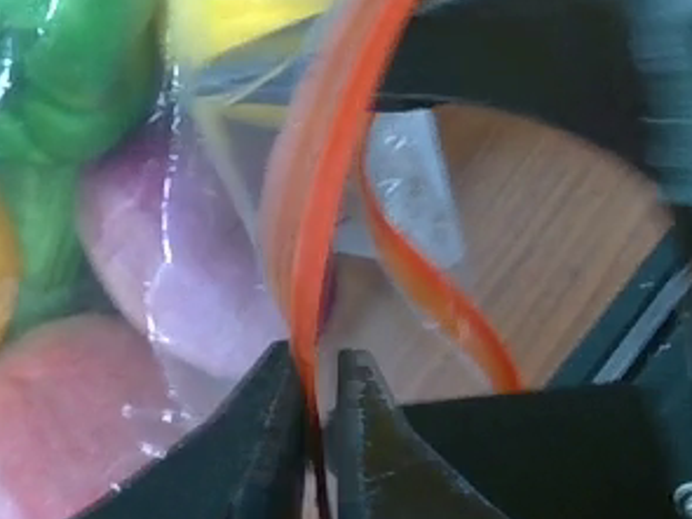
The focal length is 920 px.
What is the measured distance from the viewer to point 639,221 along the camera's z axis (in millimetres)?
333

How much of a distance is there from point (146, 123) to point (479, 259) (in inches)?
5.86

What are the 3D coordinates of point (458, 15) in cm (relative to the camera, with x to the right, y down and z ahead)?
(1.4, -3.1, 11.6)

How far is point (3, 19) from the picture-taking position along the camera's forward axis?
19.0 centimetres

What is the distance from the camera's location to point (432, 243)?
31.7cm

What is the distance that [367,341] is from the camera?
1.062ft

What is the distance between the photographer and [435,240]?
0.317m

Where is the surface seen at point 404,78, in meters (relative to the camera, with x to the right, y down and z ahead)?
(0.009, -0.026, 0.131)

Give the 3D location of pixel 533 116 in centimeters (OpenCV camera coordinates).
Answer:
(2.4, -1.8, 11.3)

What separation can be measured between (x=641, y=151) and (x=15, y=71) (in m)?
0.148

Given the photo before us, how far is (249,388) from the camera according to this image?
0.402 feet

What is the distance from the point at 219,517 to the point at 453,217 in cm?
24.3

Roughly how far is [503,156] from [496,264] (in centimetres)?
3.9

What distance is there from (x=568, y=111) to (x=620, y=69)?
1.3 centimetres

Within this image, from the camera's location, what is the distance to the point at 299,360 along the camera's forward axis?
133 mm

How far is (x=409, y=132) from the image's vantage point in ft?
0.990

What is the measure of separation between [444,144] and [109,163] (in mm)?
132

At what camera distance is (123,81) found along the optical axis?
0.670 ft
